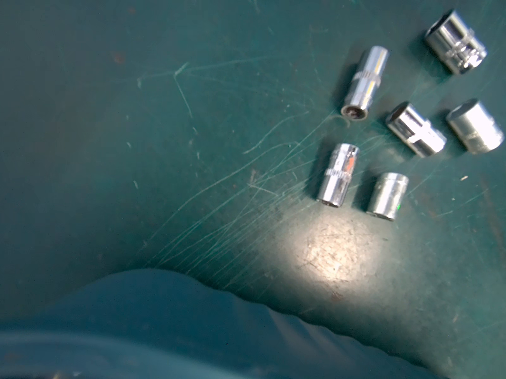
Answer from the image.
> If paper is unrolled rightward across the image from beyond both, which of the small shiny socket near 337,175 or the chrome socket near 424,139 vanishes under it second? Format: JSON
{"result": "the chrome socket"}
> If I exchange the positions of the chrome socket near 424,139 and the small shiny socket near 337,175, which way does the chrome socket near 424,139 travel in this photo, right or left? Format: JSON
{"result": "left"}
